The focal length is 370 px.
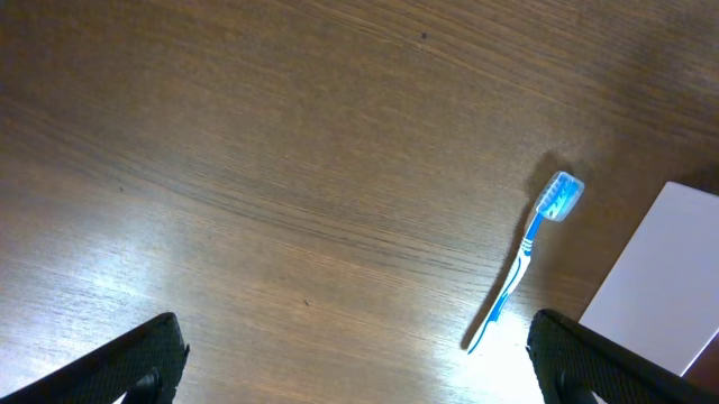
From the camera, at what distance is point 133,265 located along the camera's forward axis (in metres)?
0.322

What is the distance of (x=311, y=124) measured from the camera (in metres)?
0.279

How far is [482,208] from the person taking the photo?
0.974ft

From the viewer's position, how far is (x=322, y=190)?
0.969ft

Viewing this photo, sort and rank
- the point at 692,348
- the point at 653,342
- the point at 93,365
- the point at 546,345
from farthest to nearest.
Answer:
the point at 653,342 → the point at 692,348 → the point at 546,345 → the point at 93,365

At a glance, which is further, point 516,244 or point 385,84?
point 516,244

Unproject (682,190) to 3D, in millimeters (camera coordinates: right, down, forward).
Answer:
(240, -9, 269)

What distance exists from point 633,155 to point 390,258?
20.7cm

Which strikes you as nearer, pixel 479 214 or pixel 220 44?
pixel 220 44

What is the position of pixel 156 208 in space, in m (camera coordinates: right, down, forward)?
(-0.171, 0.005, 0.304)

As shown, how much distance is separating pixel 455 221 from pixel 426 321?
10.0 centimetres

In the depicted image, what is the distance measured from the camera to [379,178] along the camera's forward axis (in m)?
0.291

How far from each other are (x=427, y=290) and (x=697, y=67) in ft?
0.851

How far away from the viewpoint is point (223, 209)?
0.303 m

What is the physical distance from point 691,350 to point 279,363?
0.321 metres

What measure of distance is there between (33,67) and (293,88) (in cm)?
19.6

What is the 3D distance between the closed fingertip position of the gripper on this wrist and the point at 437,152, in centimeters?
21.0

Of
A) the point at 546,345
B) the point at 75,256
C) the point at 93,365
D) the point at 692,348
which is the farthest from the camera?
the point at 75,256

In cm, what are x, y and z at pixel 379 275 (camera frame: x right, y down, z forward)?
(1.6, 6.4, 31.9)

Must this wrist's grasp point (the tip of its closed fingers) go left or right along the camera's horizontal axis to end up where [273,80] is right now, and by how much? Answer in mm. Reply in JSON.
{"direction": "left", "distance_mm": 64}

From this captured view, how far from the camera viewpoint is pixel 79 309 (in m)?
0.339

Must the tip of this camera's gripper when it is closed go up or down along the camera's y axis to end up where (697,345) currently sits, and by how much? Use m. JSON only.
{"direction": "down", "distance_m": 0.056}

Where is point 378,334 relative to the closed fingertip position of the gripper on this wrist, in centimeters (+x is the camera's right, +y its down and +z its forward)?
(1.7, 9.0, 24.4)

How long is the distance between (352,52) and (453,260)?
0.613 feet

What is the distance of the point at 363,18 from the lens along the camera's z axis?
0.254 metres

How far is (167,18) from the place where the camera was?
0.257 metres

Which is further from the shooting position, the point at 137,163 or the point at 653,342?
the point at 137,163
